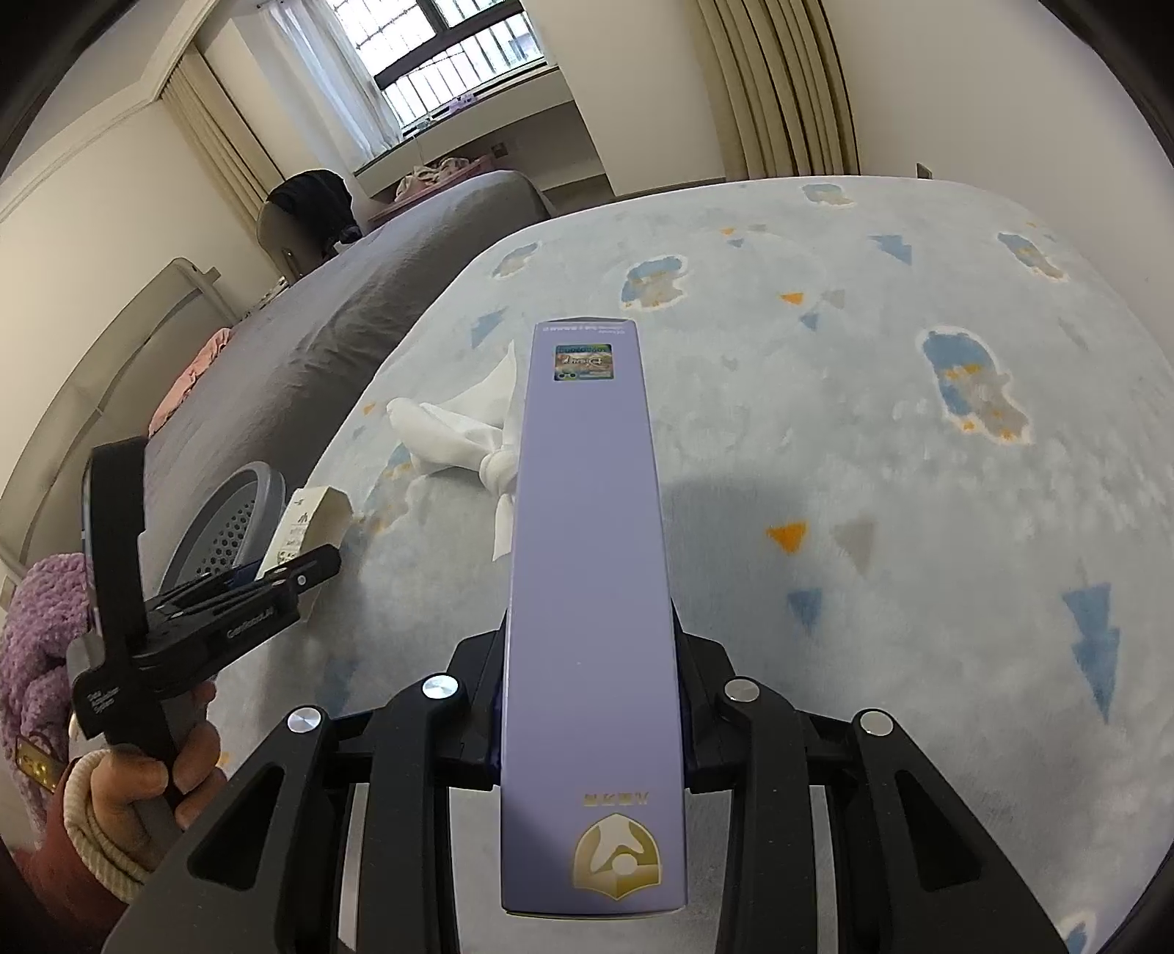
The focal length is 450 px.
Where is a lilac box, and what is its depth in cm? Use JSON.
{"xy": [593, 800], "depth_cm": 6.4}
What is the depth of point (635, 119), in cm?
132.6
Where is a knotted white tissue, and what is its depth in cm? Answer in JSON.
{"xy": [470, 432], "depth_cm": 21.6}
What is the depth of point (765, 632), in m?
0.14
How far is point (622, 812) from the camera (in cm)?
6.2
